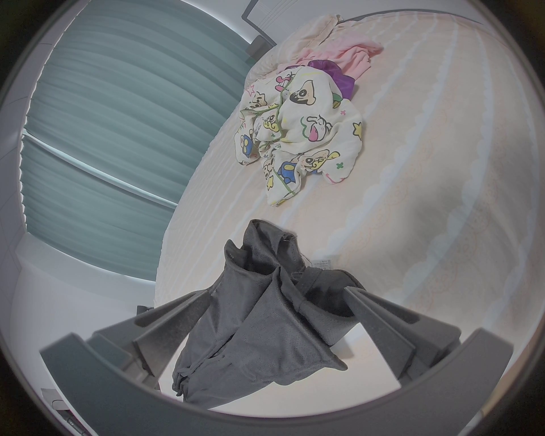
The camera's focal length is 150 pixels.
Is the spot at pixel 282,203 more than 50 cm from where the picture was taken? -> No.
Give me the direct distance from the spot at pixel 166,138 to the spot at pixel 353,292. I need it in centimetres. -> They're about 164.2 cm apart.
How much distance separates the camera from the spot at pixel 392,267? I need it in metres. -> It's 0.098 m away.
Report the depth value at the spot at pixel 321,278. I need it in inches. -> About 4.5 in.
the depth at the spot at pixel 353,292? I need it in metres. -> Roughly 0.079 m from the viewpoint.
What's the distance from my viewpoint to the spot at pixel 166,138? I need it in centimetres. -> That's 108.2 cm.
